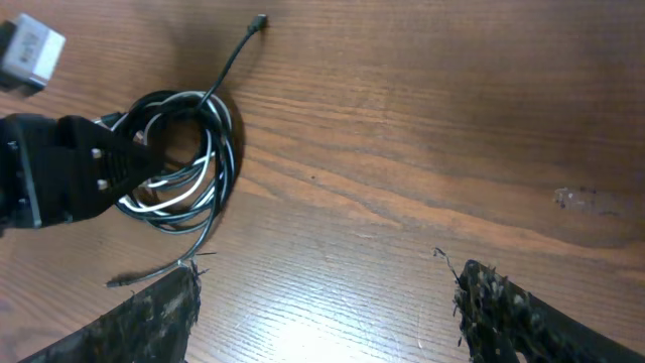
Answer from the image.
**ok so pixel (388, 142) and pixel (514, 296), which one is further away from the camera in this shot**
pixel (388, 142)

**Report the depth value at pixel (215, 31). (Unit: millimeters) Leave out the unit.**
334

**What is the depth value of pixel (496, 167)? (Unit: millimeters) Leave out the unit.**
239

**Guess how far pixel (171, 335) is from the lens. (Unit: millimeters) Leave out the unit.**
87

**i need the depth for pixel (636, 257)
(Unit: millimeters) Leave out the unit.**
208

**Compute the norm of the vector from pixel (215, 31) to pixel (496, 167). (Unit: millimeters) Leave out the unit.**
293

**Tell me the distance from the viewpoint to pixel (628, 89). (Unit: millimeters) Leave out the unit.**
223

